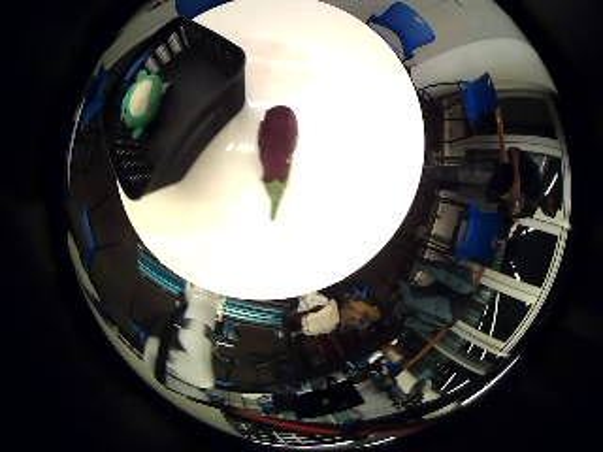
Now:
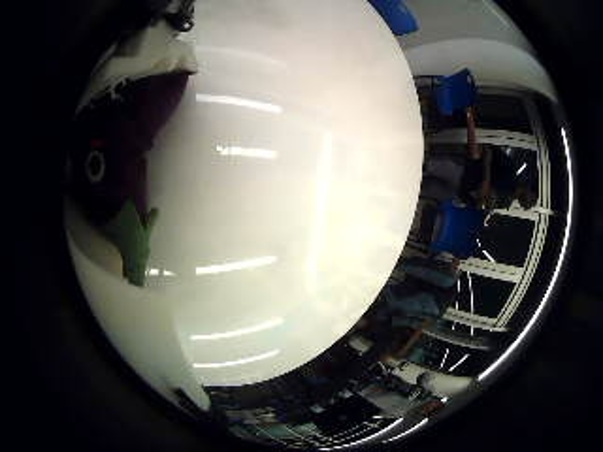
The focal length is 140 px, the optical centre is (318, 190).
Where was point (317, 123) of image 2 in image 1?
[333, 133]
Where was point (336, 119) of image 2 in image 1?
[342, 131]
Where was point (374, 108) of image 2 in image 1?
[368, 122]
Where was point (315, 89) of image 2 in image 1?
[333, 118]
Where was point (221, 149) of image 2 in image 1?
[298, 142]
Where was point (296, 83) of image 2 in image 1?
[324, 117]
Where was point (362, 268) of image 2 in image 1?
[360, 214]
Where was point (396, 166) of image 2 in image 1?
[387, 156]
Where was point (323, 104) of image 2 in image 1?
[336, 125]
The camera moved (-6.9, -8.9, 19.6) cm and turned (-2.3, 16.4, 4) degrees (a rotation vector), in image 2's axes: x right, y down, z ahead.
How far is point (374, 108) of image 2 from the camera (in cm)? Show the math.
In image 1: (368, 122)
Lens distortion: too large to triangulate
Estimated depth ≈ 20.0 cm
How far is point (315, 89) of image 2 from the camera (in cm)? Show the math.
In image 1: (333, 118)
Lens distortion: too large to triangulate
Estimated depth ≈ 13.4 cm
